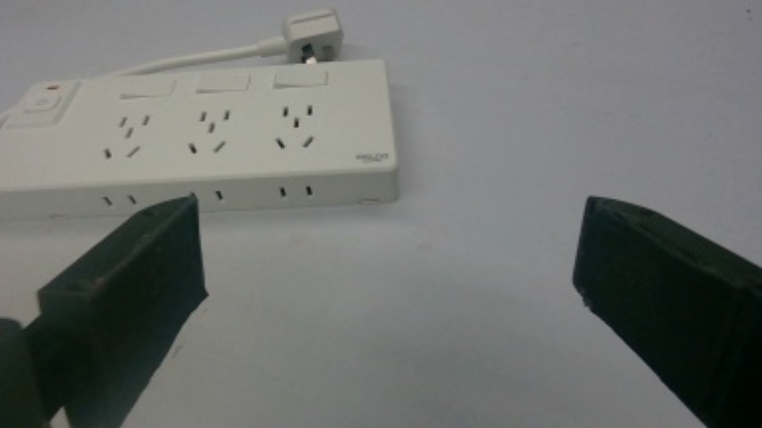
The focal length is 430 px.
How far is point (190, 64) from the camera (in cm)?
27.0
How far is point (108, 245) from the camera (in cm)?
7.3
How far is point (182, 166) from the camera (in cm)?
20.6
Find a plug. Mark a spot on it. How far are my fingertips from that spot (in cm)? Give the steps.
Where the fingertips would meet: at (381, 213), depth: about 11.2 cm
Plug: at (311, 28), depth: about 26.3 cm
Ahead = object depth - fingertip depth = 26.3 - 11.2 = 15.1 cm
Right of the fingertips: about -3.1 cm
Down from the fingertips: about -10.4 cm
Distance = sqrt(ahead^2 + right^2 + down^2) = sqrt(15.1^2 + (-3.1)^2 + (-10.4)^2) = 18.6 cm
